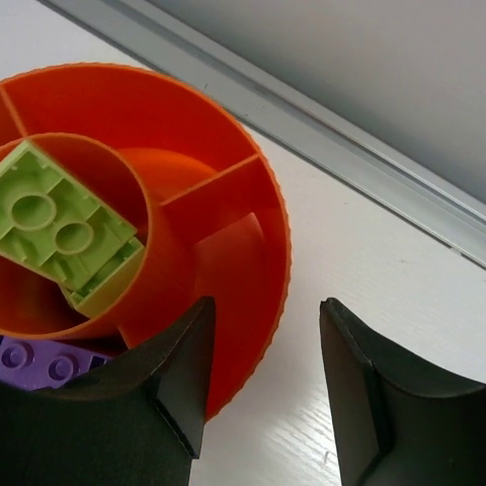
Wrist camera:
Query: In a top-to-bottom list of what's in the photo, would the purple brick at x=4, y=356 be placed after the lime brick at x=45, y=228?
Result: yes
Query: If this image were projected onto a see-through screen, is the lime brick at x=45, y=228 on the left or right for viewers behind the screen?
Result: right
